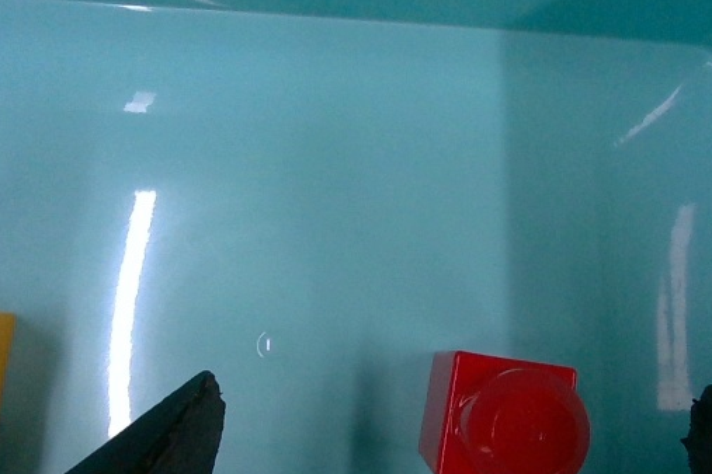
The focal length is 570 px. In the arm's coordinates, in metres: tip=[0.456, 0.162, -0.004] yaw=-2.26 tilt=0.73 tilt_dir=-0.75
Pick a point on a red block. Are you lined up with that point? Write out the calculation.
Red block: at (506, 422)
Going straight down, the gripper lands at: (427, 400)
Error right in the image: about 0.014 m
Error up in the image: about -0.004 m
Image right, in the arm's axes = (cos(yaw), sin(yaw)) = (cos(-2.26), sin(-2.26)) = (-0.636, -0.772)
Image up, in the arm's axes = (-sin(yaw), cos(yaw)) = (0.772, -0.636)
Move = error right * image right + error up * image up = 0.014 * (-0.636, -0.772) + (-0.004) * (0.772, -0.636) = (-0.012, -0.008) m
Goal = tip + move = (0.456, 0.162) + (-0.012, -0.008) = (0.444, 0.154) m
Length of the move = sqrt((-0.012)^2 + (-0.008)^2) = 0.014 m
Lined up (within 0.02 m)? 0.014 < 0.02, so yes
